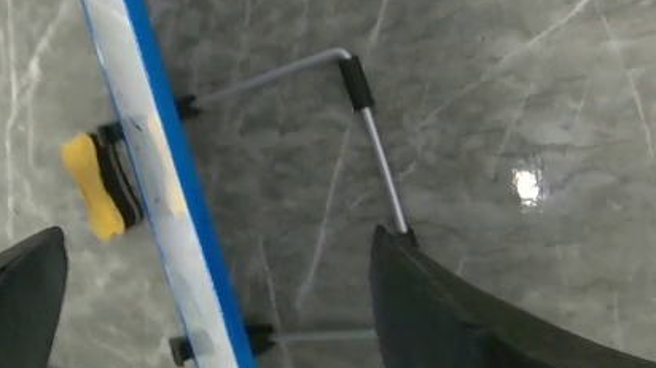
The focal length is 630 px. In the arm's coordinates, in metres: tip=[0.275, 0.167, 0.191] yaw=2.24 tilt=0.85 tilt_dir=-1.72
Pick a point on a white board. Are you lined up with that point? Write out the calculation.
White board: at (212, 289)
Where the gripper would land if lowered vertically: (472, 116)
Offset right in the image ≈ -0.027 m
Offset up in the image ≈ -0.033 m
Image right, in the arm's axes = (cos(yaw), sin(yaw)) = (cos(2.24), sin(2.24)) = (-0.620, 0.784)
Image up, in the arm's axes = (-sin(yaw), cos(yaw)) = (-0.784, -0.620)
Move = offset right × image right + offset up × image up = -0.027 × (-0.620, 0.784) + (-0.033) × (-0.784, -0.620) = (0.043, -0.001) m
Goal = tip + move = (0.275, 0.167) + (0.043, -0.001) = (0.318, 0.166) m
Length of the move = √(0.043² + (-0.001)²) = 0.043 m
Lined up (within 0.02 m)? 0.043 ≥ 0.02, so no
